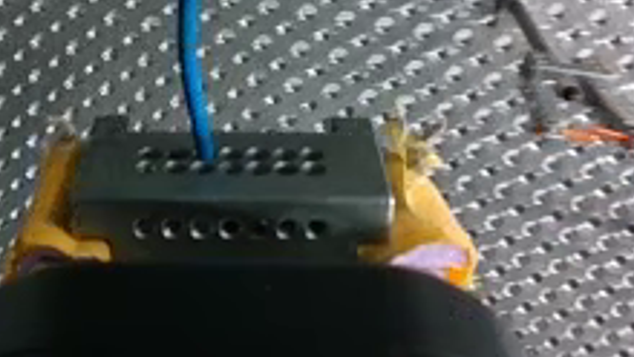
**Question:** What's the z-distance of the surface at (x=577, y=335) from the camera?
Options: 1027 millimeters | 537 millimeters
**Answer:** 537 millimeters

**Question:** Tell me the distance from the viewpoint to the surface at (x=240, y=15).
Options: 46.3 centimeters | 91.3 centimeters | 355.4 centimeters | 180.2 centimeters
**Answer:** 46.3 centimeters

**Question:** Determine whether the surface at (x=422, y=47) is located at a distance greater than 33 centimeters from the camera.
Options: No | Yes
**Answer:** Yes

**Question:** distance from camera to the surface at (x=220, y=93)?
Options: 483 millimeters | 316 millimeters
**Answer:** 483 millimeters

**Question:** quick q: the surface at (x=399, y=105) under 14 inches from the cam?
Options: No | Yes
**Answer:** No

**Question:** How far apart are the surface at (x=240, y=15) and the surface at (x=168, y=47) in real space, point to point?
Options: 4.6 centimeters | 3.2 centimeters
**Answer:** 4.6 centimeters

